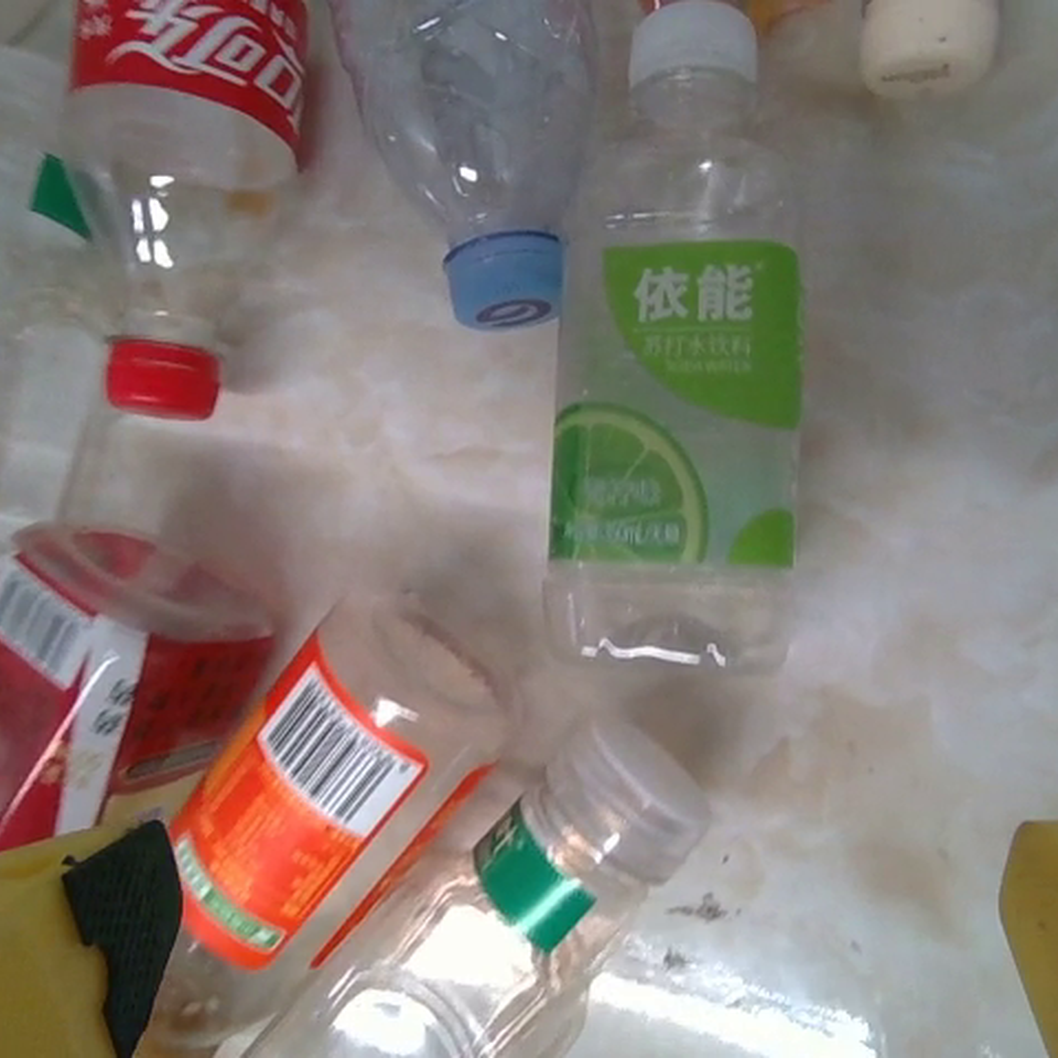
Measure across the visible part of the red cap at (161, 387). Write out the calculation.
Actual size ≈ 2.0 cm
Endpoints: (158, 415), (168, 345)
Size in pixels = √((168 − 158)² + (415 − 345)²) = 71 px
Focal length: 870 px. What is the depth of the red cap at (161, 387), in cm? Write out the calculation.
Distance = focal length × actual size ÷ size in pixels = 870 × 2.0 ÷ 71 = 24.5 cm
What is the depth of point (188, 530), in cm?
28.2
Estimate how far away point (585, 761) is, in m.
0.206
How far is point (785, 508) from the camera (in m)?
0.190
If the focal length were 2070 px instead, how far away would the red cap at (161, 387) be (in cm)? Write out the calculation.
Distance = focal length × actual size ÷ size in pixels = 2070 × 2.0 ÷ 71 = 58.3 cm
